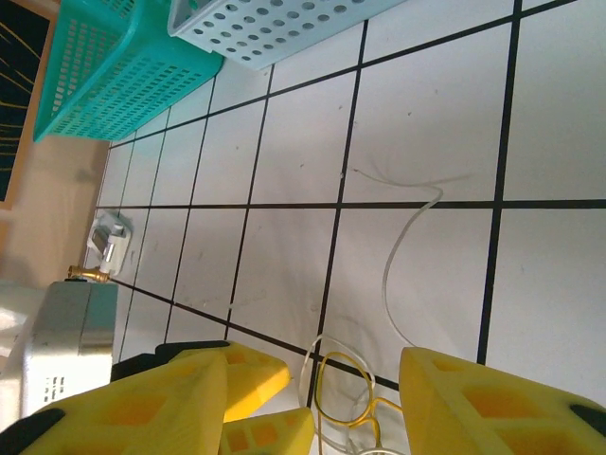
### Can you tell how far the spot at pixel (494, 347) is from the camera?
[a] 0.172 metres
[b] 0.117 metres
a

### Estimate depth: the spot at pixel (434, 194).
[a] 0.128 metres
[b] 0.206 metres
b

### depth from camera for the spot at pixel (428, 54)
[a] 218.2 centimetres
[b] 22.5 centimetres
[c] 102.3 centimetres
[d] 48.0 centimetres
b

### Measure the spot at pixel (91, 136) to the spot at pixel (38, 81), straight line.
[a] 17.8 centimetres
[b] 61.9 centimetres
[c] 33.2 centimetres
a

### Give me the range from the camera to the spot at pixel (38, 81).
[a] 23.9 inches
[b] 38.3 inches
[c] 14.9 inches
a

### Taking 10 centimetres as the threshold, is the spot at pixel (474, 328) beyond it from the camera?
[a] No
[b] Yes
b

